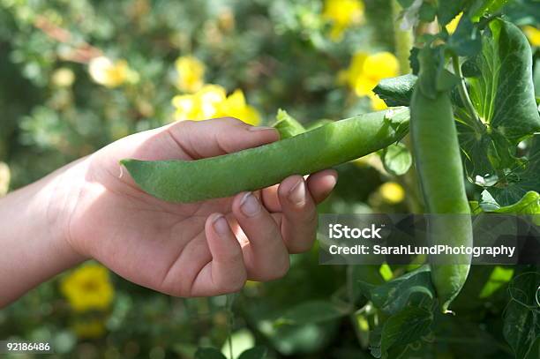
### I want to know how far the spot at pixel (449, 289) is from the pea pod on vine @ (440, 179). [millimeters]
49

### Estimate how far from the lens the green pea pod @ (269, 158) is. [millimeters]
382

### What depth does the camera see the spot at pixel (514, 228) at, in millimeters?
385

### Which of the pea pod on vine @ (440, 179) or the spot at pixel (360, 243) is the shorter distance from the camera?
pea pod on vine @ (440, 179)

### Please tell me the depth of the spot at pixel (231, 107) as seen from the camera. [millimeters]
538

